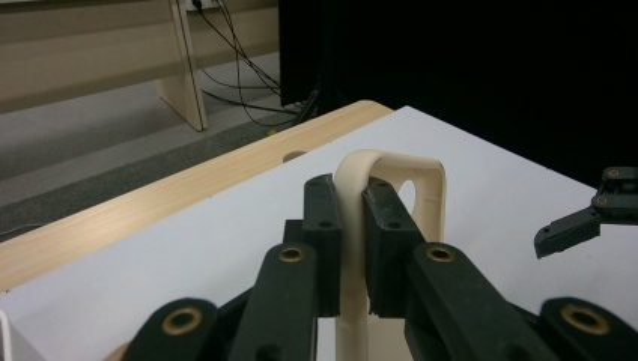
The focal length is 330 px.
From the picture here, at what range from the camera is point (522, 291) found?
1.024 ft

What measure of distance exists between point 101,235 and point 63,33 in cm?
123.9

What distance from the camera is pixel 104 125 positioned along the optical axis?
1797 millimetres

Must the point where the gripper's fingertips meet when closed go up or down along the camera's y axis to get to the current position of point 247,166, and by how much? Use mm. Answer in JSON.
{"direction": "up", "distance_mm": 29}

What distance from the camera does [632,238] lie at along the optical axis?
1.206 feet

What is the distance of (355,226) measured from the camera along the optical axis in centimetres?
9.5

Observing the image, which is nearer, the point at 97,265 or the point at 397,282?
the point at 397,282

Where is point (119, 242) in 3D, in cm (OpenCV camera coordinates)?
(-20.6, 6.5, 33.6)

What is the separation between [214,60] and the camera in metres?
1.606

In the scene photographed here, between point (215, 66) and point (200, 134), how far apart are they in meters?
0.724

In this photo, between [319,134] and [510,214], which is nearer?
[510,214]

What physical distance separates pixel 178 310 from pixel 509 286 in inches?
13.50

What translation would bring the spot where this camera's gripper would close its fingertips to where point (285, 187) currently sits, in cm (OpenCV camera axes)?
(-5.2, 0.1, 30.4)

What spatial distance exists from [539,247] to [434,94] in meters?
1.032

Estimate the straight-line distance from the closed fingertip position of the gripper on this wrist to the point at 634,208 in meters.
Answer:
0.192

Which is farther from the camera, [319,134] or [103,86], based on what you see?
[103,86]

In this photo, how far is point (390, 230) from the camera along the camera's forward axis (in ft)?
0.244

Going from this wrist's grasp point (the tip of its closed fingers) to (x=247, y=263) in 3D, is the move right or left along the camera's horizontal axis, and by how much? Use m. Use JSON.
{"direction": "left", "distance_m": 0.080}

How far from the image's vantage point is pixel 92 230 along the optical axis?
37.5 centimetres

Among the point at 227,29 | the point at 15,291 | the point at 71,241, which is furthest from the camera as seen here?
the point at 227,29

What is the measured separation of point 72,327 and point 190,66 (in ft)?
4.901

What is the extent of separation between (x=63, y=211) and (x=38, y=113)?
0.991 metres

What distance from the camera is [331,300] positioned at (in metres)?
0.080

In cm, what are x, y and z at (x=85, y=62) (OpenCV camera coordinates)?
(-92.8, -47.0, 128.7)

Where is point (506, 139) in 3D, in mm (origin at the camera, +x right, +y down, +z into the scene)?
(581, -129, 1005)

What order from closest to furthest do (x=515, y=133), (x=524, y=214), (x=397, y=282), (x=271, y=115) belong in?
(x=397, y=282), (x=524, y=214), (x=515, y=133), (x=271, y=115)

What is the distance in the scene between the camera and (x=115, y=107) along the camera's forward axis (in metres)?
1.958
